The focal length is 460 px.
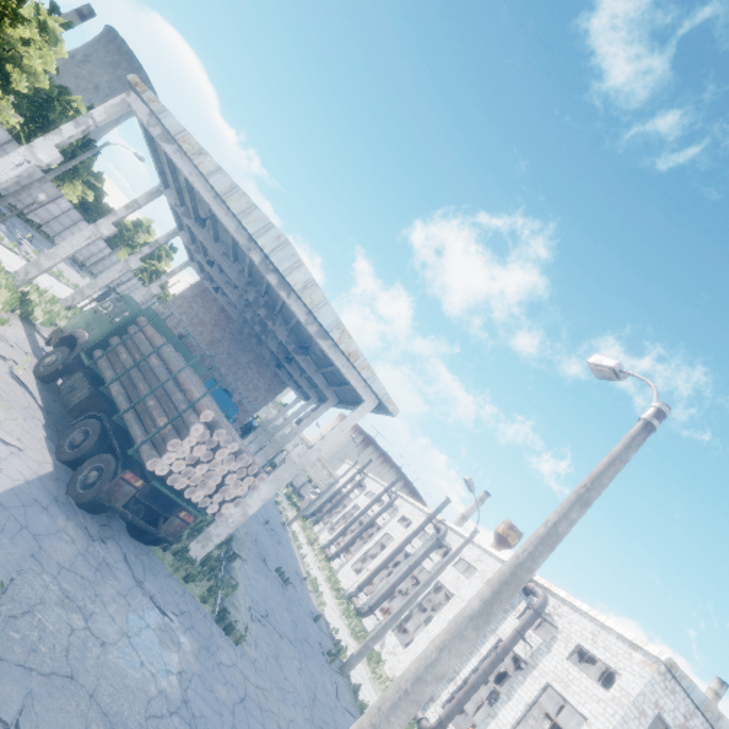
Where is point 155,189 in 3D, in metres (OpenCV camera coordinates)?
(-9.86, -8.32, 22.10)

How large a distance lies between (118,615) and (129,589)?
1.15 metres

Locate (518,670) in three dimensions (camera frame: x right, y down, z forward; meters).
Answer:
(15.34, 30.42, 46.18)

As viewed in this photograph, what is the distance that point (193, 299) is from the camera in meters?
35.4

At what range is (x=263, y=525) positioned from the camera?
32.1m

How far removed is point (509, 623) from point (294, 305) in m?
24.5

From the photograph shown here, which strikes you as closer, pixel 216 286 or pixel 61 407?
pixel 61 407

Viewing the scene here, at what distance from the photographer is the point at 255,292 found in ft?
75.6

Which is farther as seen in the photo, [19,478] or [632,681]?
[632,681]

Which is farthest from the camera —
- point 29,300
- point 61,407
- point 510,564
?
point 29,300

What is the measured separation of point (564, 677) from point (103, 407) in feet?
81.6

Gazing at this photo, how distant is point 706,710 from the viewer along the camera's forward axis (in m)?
21.1

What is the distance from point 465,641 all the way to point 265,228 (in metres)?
13.9

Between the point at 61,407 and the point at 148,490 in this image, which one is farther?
the point at 61,407

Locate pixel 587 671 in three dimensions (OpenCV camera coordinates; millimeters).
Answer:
(17129, 23516, 35401)

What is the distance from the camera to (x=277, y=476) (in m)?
16.0

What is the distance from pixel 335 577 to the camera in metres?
45.4

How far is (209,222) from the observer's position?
20.0 metres

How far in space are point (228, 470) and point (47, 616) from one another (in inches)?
198

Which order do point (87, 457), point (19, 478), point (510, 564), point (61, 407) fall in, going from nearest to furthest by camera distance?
1. point (510, 564)
2. point (19, 478)
3. point (87, 457)
4. point (61, 407)

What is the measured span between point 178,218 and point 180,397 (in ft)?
59.7

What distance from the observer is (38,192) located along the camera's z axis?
3853 cm

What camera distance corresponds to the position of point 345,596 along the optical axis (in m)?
41.4
